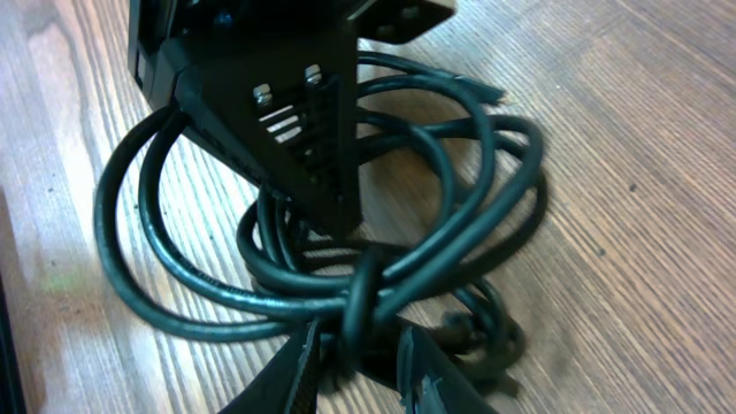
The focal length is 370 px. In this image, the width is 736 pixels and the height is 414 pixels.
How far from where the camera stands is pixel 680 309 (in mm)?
165

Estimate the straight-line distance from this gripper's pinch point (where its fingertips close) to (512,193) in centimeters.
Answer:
6.0

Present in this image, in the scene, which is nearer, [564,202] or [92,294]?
[564,202]

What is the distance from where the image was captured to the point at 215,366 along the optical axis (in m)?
0.221

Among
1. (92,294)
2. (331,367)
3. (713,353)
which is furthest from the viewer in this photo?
(92,294)

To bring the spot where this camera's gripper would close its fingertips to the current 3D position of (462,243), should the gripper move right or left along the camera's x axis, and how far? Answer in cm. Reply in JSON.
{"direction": "right", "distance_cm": 2.8}

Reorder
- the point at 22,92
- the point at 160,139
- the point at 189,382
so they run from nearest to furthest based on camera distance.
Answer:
the point at 160,139
the point at 189,382
the point at 22,92

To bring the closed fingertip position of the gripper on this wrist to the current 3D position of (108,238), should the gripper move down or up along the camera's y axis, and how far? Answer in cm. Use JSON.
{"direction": "up", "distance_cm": 2.6}

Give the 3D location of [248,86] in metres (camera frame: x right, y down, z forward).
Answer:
(-0.036, -0.037, 0.116)

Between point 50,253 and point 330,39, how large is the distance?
0.946 ft

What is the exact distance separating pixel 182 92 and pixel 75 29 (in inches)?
13.07

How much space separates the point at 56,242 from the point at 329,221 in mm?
258

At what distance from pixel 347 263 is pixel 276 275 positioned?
84mm

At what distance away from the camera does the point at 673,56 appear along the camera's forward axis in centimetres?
19.1

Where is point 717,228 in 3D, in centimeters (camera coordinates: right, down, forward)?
(16.1, 1.0, 16.8)

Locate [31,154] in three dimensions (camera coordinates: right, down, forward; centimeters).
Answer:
(-28.1, -4.4, 31.2)

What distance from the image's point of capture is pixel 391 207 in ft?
0.699

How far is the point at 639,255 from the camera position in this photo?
0.174m

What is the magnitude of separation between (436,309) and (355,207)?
0.078m

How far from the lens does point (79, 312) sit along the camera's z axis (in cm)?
25.9

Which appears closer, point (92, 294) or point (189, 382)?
point (189, 382)

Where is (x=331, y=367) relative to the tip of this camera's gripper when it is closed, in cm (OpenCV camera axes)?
(-0.8, 0.8, 0.4)

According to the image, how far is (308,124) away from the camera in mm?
135

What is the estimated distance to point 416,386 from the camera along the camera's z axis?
3.15 inches

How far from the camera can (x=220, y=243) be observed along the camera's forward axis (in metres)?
0.240

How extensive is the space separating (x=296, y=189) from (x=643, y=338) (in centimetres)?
16.7

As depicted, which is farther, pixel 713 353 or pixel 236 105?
pixel 713 353
